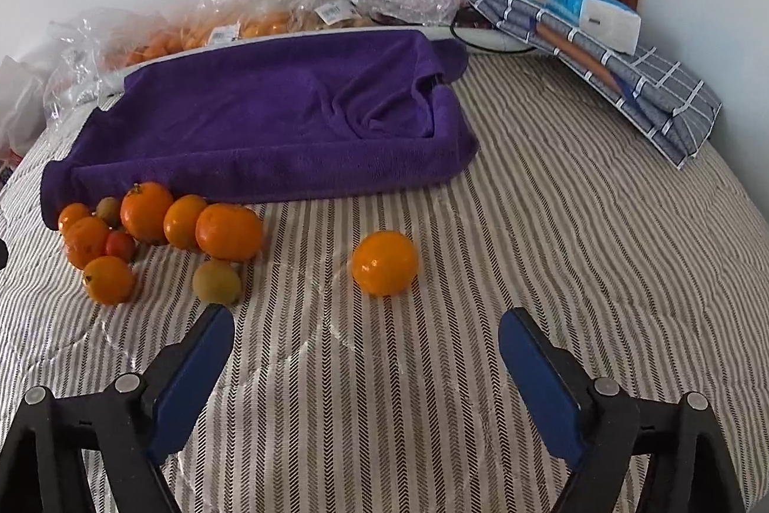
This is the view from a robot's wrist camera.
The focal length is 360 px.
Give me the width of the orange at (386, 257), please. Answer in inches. It measures about 1.3in.
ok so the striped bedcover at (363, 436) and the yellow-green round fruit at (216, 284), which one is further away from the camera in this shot The yellow-green round fruit sits farther back.
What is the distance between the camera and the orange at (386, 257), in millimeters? 178mm.
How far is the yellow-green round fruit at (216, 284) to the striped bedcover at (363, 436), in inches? 4.3in
